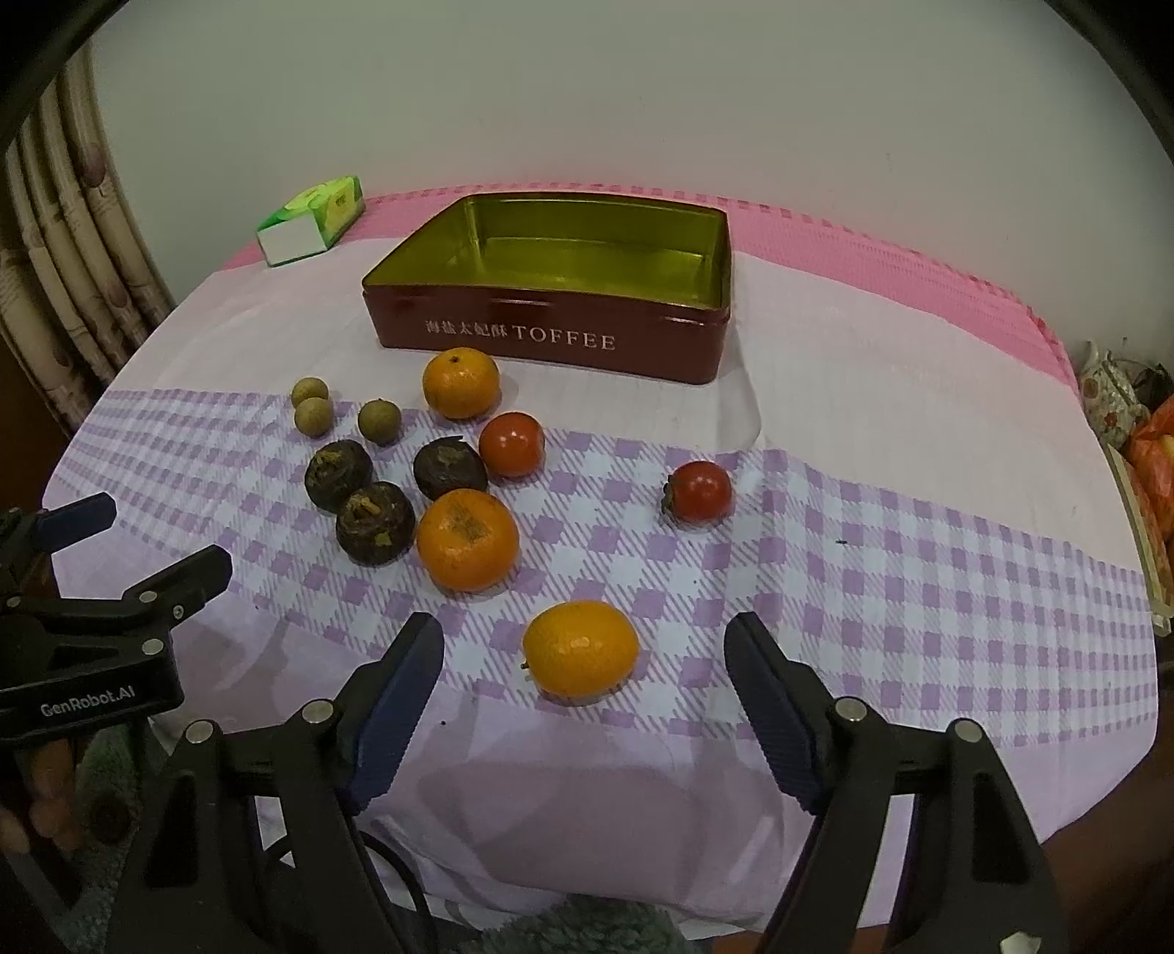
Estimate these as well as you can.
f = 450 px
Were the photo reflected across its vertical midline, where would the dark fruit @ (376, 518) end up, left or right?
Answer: right
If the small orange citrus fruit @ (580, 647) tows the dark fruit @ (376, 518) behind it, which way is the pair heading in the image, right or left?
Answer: right
